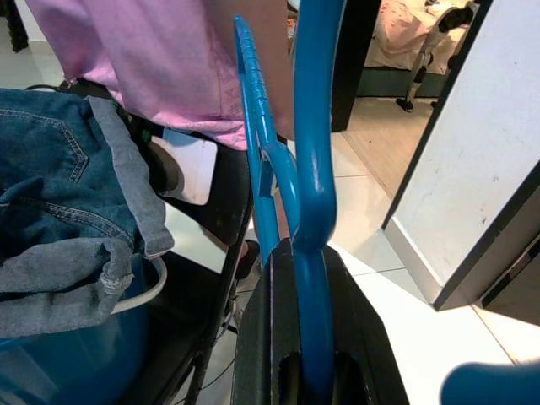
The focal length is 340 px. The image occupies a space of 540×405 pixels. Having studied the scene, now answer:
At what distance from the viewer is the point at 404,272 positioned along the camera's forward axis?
1288mm

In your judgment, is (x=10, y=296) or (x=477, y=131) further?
(x=477, y=131)

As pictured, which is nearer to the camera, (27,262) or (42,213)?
(27,262)

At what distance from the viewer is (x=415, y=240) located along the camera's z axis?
123.2cm

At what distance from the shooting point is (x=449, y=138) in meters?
1.029

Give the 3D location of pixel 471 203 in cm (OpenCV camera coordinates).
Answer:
(56.3, 1.1, 96.3)

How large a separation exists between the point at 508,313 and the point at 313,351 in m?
1.389

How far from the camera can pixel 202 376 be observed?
1.967 feet

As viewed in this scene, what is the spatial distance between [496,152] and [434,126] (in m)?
0.254

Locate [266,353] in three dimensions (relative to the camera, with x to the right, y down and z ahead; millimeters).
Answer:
(-1, 29, 63)

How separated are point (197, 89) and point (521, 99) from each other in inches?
31.08

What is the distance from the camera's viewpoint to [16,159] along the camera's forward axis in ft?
1.160

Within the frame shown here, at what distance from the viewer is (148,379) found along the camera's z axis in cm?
54.4

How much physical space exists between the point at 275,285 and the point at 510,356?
1340mm

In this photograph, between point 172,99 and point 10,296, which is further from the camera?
point 172,99

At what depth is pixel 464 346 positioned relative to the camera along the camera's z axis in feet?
3.559

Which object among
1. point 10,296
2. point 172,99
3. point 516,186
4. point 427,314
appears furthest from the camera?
point 427,314

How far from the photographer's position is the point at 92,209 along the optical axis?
0.336 meters

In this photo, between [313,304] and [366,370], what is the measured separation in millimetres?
15

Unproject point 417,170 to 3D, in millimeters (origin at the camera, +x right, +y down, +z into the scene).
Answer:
(508, -103, 1199)

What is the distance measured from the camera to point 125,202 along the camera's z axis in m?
0.355

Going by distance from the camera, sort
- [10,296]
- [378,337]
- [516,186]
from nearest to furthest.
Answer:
[378,337] → [10,296] → [516,186]
